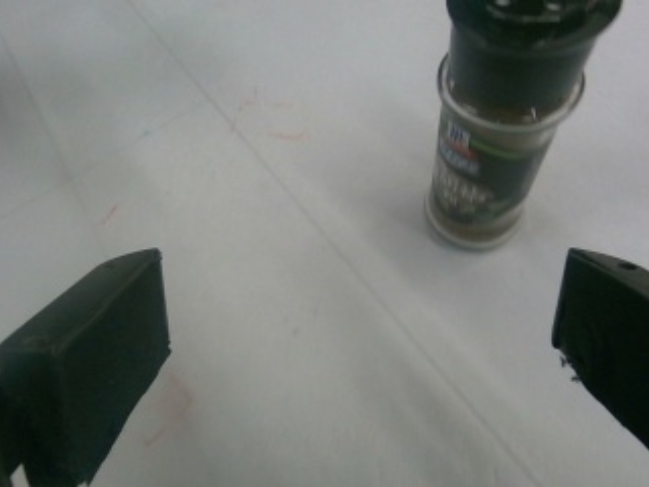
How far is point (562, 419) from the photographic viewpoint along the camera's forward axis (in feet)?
0.511

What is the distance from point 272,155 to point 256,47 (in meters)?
0.092

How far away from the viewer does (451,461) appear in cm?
15.4

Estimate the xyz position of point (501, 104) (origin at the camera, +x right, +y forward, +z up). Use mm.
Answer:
(49, 123, 39)

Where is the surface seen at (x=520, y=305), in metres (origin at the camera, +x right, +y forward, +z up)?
(0.079, 0.178, -0.025)

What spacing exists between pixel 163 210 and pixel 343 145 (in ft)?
0.326

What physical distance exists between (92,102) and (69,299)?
24.7cm

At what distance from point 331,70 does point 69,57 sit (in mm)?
186

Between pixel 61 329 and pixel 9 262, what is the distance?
7.89 inches

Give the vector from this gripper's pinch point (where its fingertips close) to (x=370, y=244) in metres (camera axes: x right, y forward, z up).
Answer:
(0.013, 0.088, 0.006)

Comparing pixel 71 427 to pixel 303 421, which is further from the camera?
pixel 303 421

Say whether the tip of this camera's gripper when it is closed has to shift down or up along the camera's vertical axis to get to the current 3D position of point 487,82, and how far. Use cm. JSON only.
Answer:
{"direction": "up", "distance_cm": 5.0}

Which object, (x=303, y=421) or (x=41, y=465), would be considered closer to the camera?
(x=41, y=465)

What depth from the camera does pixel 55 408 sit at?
0.196 feet

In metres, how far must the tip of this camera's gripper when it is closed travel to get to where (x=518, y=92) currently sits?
0.065

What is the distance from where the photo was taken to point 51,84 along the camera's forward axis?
11.36 inches

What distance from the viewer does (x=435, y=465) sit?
0.504 feet

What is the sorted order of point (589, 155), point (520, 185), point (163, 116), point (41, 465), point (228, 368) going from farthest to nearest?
point (163, 116) → point (589, 155) → point (228, 368) → point (520, 185) → point (41, 465)

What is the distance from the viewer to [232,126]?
0.815 feet

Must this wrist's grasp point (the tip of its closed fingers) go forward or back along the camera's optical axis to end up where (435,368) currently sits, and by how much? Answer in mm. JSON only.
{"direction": "forward", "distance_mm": 58}

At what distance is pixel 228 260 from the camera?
20.6cm

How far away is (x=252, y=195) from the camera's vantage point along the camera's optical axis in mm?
223

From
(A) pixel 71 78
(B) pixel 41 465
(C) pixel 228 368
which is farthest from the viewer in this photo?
(A) pixel 71 78

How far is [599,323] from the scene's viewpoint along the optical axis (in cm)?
8.2

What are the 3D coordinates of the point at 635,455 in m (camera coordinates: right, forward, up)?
(0.104, 0.147, -0.071)

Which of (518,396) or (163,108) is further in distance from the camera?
(163,108)

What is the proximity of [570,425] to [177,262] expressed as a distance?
17.4cm
